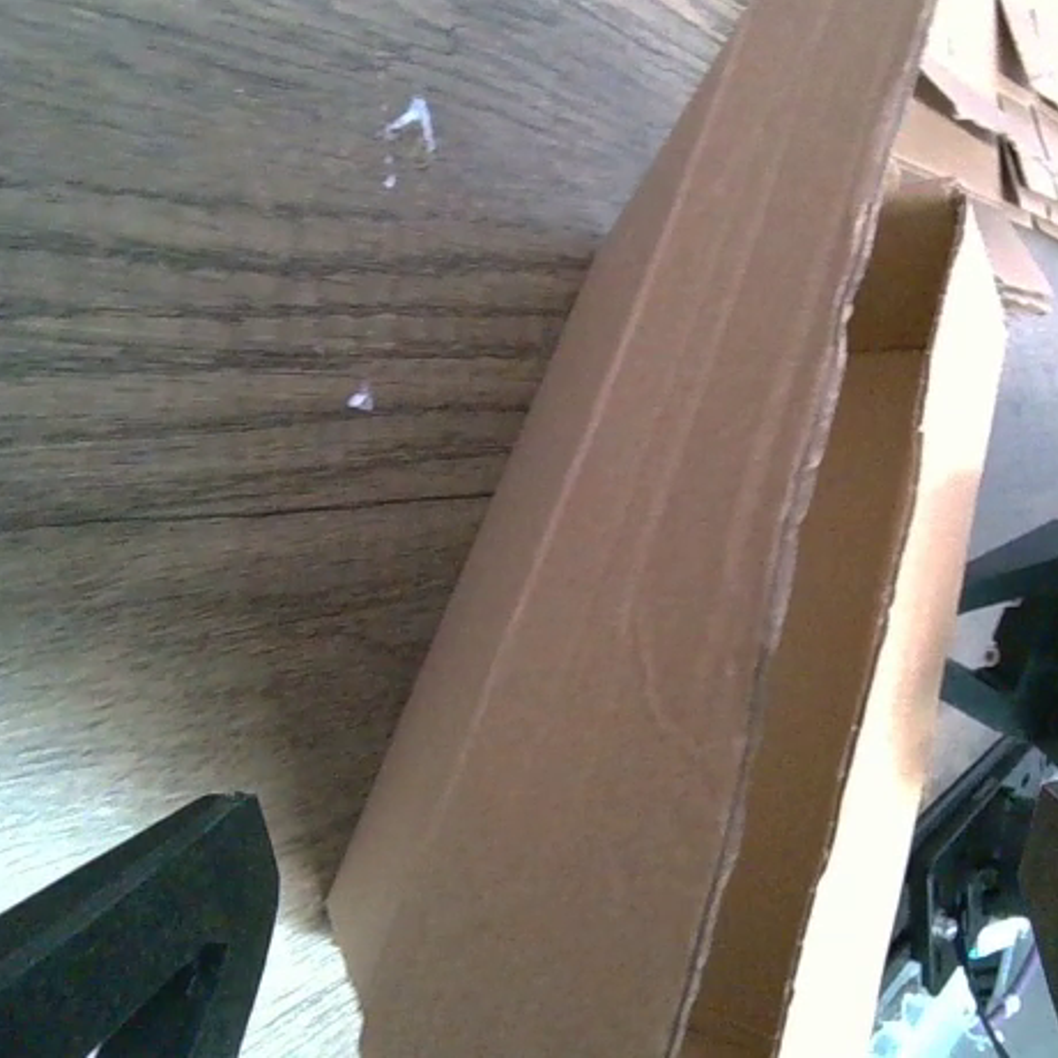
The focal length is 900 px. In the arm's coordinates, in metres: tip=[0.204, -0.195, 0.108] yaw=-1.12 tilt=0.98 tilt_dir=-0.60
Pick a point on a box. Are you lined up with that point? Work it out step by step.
Box: at (631, 840)
Going straight down, the gripper lands at: (466, 789)
Offset right in the picture ≈ -0.014 m, after correcting for the viewing angle (in raw pixels, the point is right of the landing spot)
Offset up in the picture ≈ 0.007 m, after correcting for the viewing angle (in raw pixels, the point is below the landing spot)
Picture right, in the arm's axes = (cos(yaw), sin(yaw)) = (cos(-1.12), sin(-1.12)) = (0.436, -0.900)
Picture up, in the arm's axes = (-sin(yaw), cos(yaw)) = (0.900, 0.436)
Move = offset right × picture right + offset up × picture up = -0.014 × (0.436, -0.900) + 0.007 × (0.900, 0.436) = (0.000, 0.016) m
New position = tip + move = (0.204, -0.195) + (0.000, 0.016) = (0.204, -0.179) m
Distance to move = √(0.000² + 0.016²) = 0.016 m
Lined up (within 0.02 m)? 0.016 < 0.02, so yes
